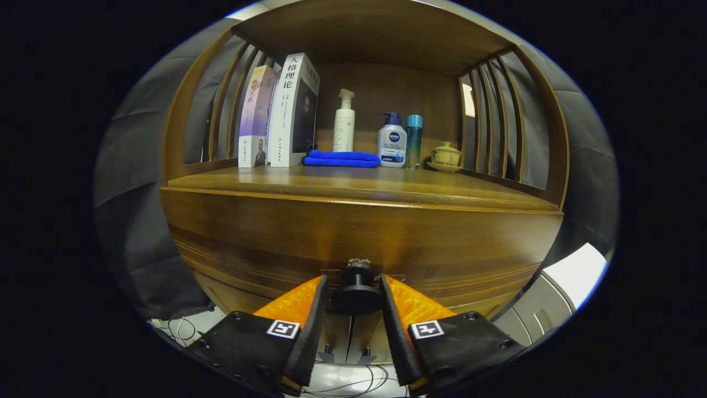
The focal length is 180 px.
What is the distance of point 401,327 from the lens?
0.067 metres

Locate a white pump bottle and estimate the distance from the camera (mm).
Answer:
(344, 122), 338 mm

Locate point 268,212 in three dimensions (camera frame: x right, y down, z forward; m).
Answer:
(-0.068, 0.005, 0.129)

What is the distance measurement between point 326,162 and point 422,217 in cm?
22.5

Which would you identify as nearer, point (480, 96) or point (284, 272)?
point (284, 272)

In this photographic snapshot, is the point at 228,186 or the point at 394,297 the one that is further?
the point at 228,186

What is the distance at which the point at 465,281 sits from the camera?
0.141 metres

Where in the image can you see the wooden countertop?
[359, 187]

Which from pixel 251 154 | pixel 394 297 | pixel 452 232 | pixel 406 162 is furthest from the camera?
pixel 406 162

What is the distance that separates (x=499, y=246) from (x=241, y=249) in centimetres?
24.3

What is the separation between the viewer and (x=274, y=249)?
0.138 metres

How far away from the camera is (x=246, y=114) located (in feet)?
0.772

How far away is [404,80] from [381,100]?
11.0 centimetres

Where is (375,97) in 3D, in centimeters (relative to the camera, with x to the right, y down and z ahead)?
(5.1, -34.4, 41.0)

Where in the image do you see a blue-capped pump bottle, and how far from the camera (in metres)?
[392,141], 0.342 metres

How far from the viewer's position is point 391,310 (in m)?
0.086

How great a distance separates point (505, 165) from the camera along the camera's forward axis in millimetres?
260

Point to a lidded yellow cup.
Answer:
[445,155]

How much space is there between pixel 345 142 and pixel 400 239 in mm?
289

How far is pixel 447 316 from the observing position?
7.2cm

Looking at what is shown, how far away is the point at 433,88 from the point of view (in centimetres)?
38.5

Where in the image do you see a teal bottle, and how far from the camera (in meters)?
[413, 139], 0.358 meters

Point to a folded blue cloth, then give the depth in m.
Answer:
(342, 158), 0.311 m
